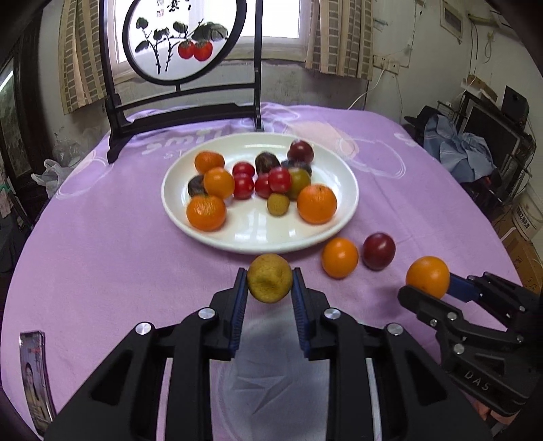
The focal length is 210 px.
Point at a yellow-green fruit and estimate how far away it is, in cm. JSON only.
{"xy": [270, 273], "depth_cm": 10.4}
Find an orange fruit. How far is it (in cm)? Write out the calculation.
Position in the image: (317, 203)
Opposite edges: (297, 204), (337, 204)
Span in the image = 337 - 297 = 40 px
Actual span ≈ 4.4 cm
Distance = focal length · actual span / span in the image = 210 · 4.4 / 40 = 23.1 cm
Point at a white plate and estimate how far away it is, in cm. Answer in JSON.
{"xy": [249, 230], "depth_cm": 22.8}
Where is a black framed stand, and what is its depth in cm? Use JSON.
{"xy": [123, 129], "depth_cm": 37.5}
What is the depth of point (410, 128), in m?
0.976
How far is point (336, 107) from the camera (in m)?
0.989
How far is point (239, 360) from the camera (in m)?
0.143
